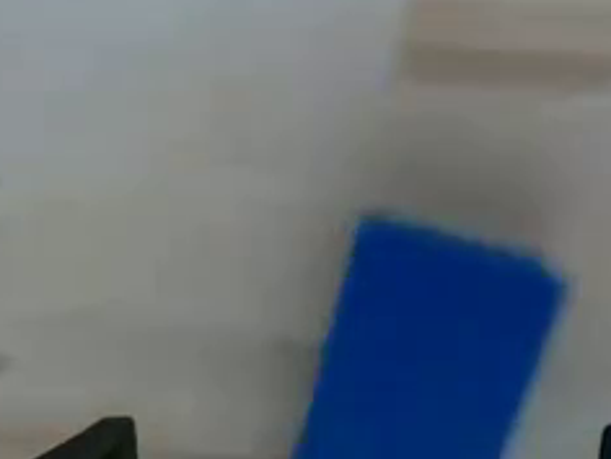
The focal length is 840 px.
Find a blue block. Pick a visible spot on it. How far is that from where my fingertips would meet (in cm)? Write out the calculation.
Where the fingertips would meet: pixel (372, 456), depth ~ 10.9 cm
Blue block: pixel (420, 392), depth ~ 14.8 cm
Ahead = object depth - fingertip depth = 14.8 - 10.9 = 3.9 cm
Right of the fingertips ~ 1.2 cm
Down from the fingertips ~ -0.5 cm
Distance = sqrt(ahead**2 + right**2 + down**2) = sqrt(3.9**2 + 1.2**2 + (-0.5)**2) = 4.1 cm
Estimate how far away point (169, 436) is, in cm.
17.6
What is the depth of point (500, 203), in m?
0.152
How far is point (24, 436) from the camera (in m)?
0.179
